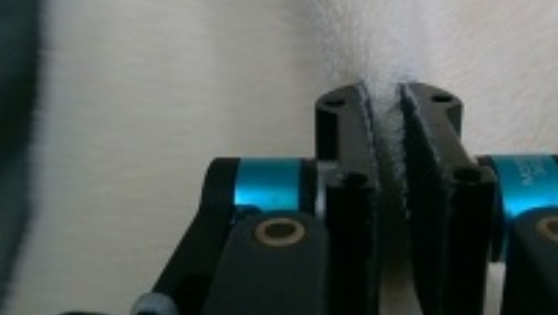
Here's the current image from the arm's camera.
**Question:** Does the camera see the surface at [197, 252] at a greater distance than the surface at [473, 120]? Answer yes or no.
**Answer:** No

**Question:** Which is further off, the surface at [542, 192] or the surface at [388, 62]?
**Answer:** surface at [388, 62]

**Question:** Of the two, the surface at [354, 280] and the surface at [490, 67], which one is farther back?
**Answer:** surface at [490, 67]

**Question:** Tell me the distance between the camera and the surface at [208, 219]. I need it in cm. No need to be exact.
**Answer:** 8

